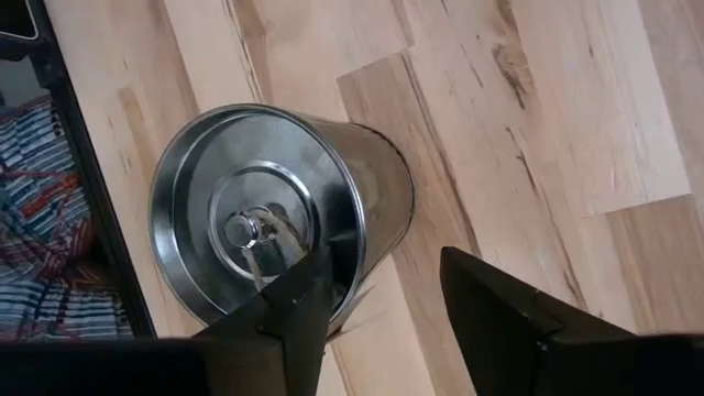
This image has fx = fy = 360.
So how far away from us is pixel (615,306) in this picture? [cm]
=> 16.2 cm
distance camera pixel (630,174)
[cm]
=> 15.3 cm
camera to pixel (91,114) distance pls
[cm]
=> 22.5 cm
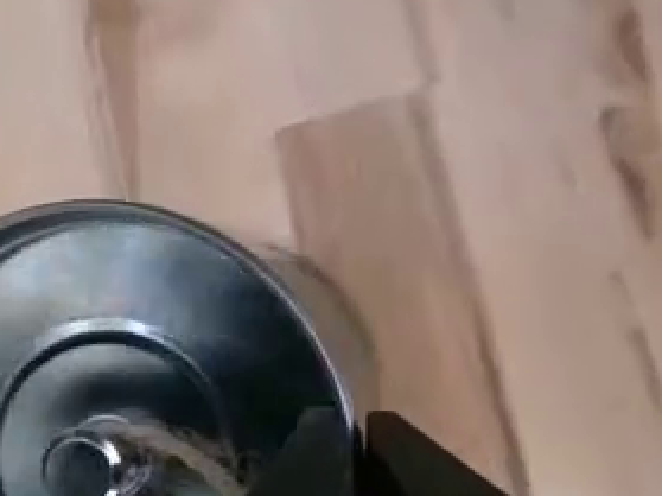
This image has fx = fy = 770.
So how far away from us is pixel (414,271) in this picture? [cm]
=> 18.4 cm
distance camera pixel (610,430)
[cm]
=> 17.4 cm
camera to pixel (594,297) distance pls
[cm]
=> 17.6 cm
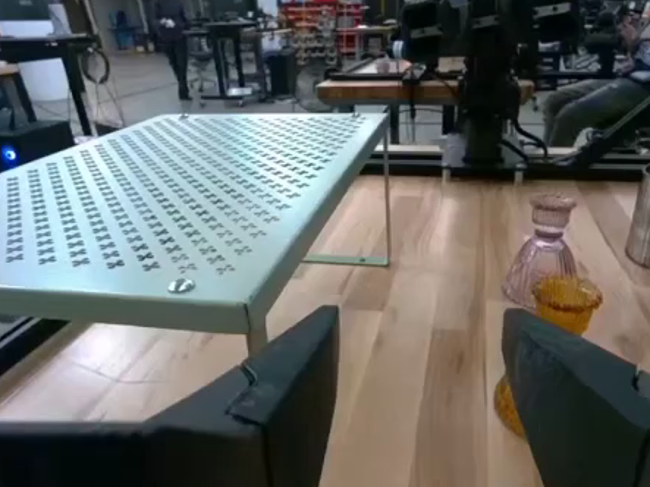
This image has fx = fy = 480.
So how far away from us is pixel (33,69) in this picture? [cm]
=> 447.6 cm
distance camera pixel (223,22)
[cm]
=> 500.6 cm
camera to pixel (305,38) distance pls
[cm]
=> 540.0 cm
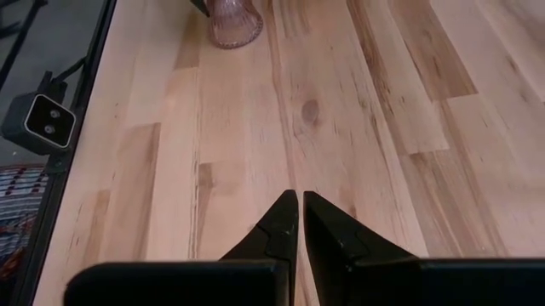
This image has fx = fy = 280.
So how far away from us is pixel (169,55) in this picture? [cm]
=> 33.7 cm
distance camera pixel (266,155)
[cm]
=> 25.6 cm
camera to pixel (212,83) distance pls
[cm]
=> 30.5 cm
